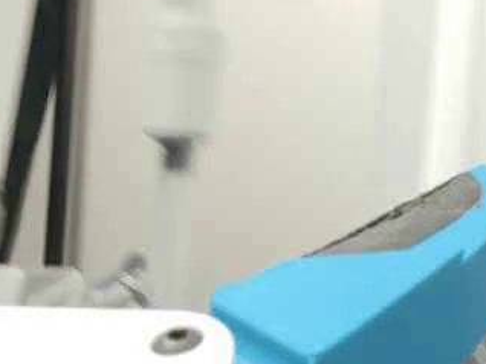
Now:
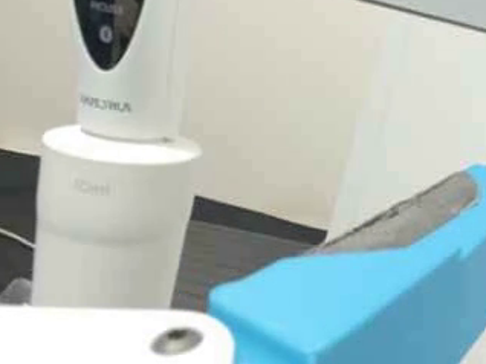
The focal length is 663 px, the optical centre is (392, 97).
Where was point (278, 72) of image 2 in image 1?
[337, 193]
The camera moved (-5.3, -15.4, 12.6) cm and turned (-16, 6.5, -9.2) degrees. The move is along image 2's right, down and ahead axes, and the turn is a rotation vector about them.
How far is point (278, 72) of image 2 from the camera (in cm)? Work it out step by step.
Same point in image 1: (337, 193)
Lens distortion: small
Corrected for the turn = (337, 193) rotated by (16, -6.5, 9.2) degrees = (260, -9)
Shift in y = -9 - 72 = -81 px
Pixels from centre = -9 - 97 = -106 px
Depth = (focal length * move down - pixels from centre * move ahead) / shift = (663 * (-15.4) - (-106) * 12.6) / (-81) = (-10210.2 - (-1335.6)) / (-81) = -8874.6 / (-81) = 109.6 cm
